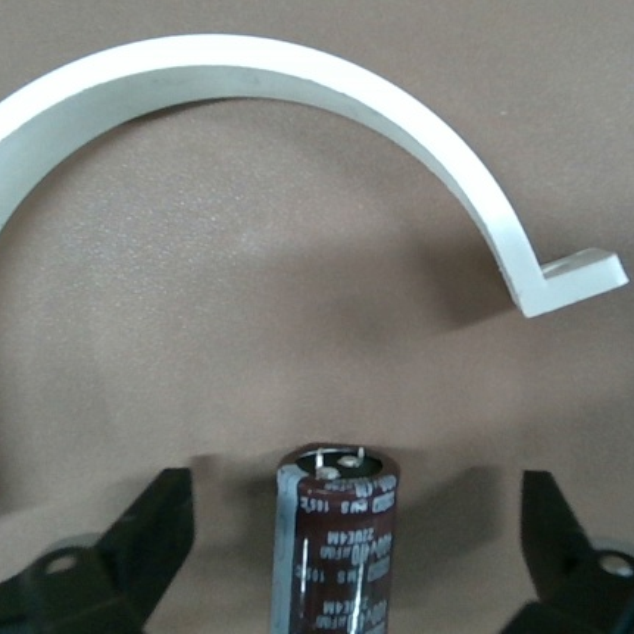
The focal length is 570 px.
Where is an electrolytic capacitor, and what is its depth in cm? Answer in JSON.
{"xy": [337, 546], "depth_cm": 12.8}
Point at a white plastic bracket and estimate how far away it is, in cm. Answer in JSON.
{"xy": [256, 68], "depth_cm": 12.8}
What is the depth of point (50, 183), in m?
0.150
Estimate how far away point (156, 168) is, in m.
0.150
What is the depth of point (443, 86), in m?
0.152
